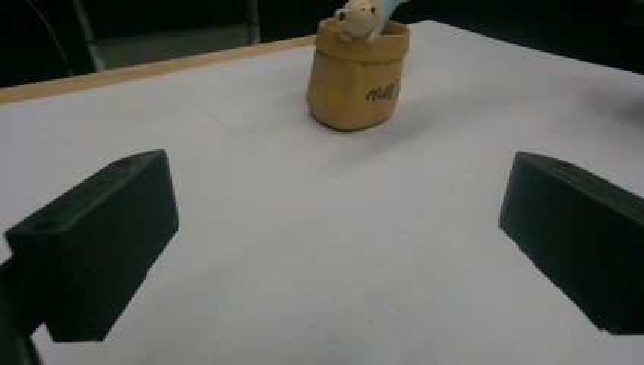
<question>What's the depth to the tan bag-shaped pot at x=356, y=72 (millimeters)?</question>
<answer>The z-distance from the camera to the tan bag-shaped pot at x=356, y=72 is 253 millimeters.</answer>
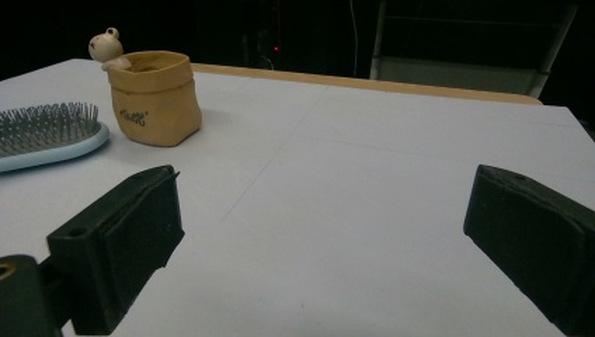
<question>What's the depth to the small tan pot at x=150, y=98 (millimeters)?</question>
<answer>The z-distance from the camera to the small tan pot at x=150, y=98 is 275 millimeters.</answer>
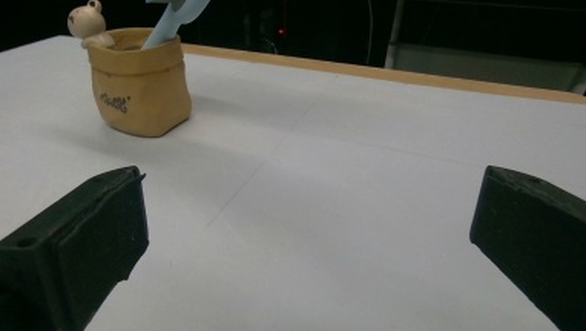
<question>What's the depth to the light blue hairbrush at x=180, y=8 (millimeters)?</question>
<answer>The z-distance from the camera to the light blue hairbrush at x=180, y=8 is 245 millimeters.</answer>
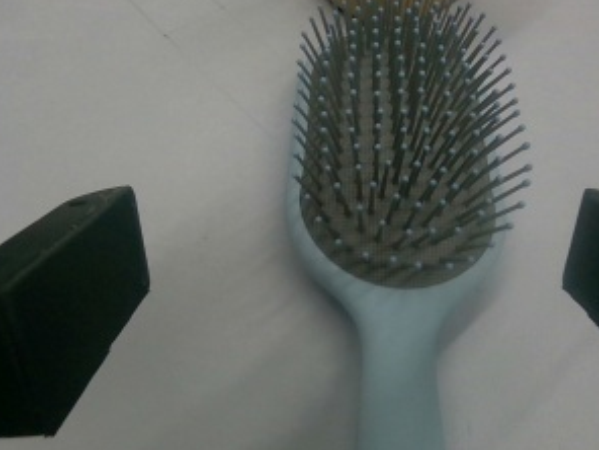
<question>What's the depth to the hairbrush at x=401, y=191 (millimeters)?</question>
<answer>The z-distance from the camera to the hairbrush at x=401, y=191 is 115 millimeters.</answer>
